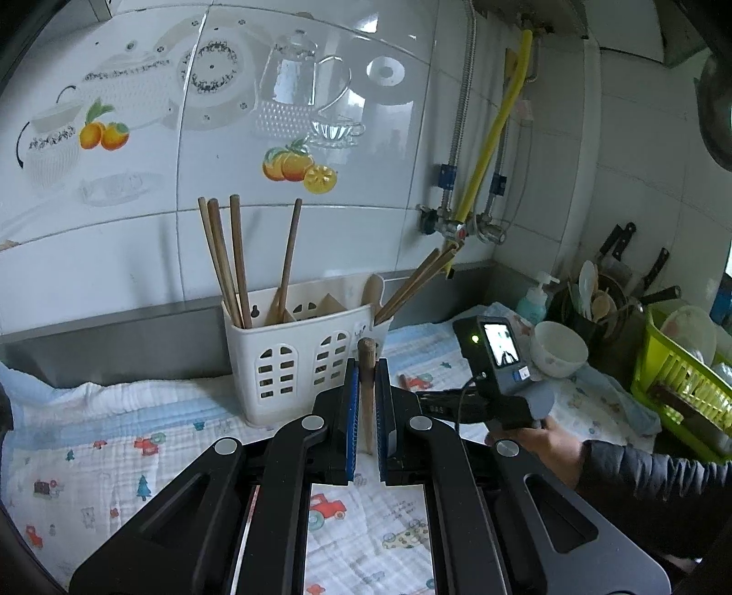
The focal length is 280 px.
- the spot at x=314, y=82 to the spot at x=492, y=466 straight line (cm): 37
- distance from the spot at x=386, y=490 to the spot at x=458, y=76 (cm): 61
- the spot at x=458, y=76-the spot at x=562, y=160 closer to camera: spot at x=458, y=76
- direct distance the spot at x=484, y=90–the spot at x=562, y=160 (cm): 23
